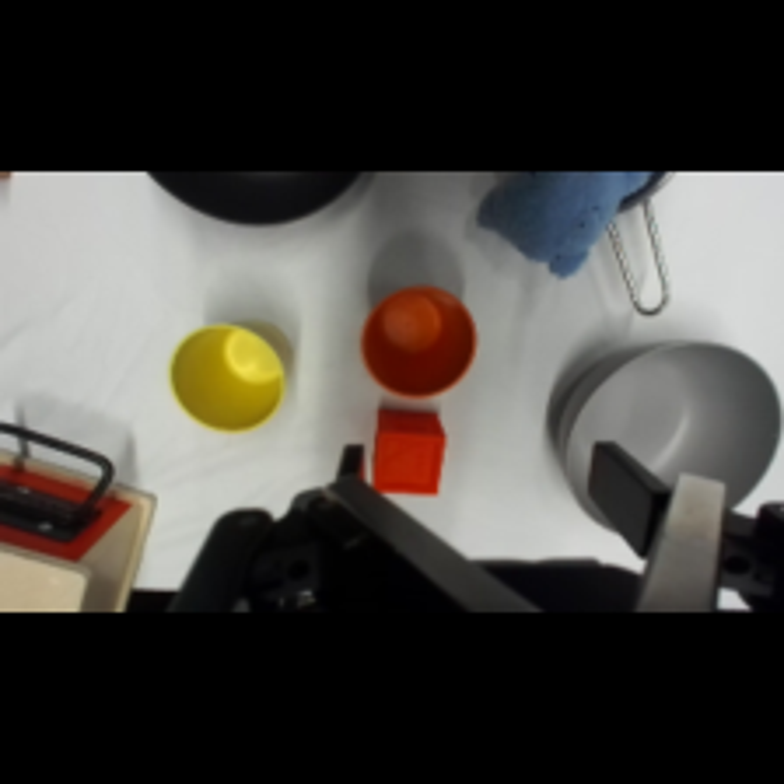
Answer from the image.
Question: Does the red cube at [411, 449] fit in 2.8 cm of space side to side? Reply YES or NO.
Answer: NO

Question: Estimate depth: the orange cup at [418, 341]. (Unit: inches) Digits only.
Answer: 14.5

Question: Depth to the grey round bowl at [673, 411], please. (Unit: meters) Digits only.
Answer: 0.397

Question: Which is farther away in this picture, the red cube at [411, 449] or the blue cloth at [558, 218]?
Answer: red cube

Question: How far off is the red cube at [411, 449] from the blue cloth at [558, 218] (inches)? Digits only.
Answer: 7.8

